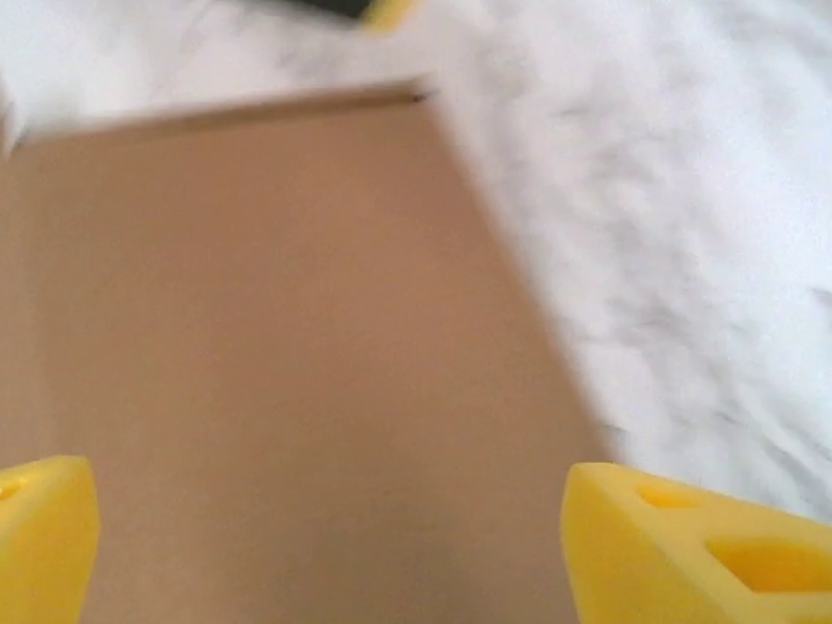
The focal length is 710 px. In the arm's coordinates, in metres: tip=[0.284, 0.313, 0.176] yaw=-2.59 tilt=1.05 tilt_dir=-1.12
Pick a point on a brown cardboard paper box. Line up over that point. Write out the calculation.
Brown cardboard paper box: pixel (264, 307)
Going straight down, the gripper lands at: (258, 603)
Error right in the image ≈ -0.004 m
Error up in the image ≈ 0.083 m
Image right, in the arm's axes = (cos(yaw), sin(yaw)) = (cos(-2.59), sin(-2.59)) = (-0.852, -0.524)
Image up, in the arm's axes = (-sin(yaw), cos(yaw)) = (0.524, -0.852)
Move = error right × image right + error up × image up = -0.004 × (-0.852, -0.524) + 0.083 × (0.524, -0.852) = (0.047, -0.069) m
Target = tip + move = (0.284, 0.313) + (0.047, -0.069) = (0.331, 0.244) m
Length of the move = √(0.047² + (-0.069)²) = 0.083 m
Already lined up (within 0.02 m)? 0.083 ≥ 0.02, so no
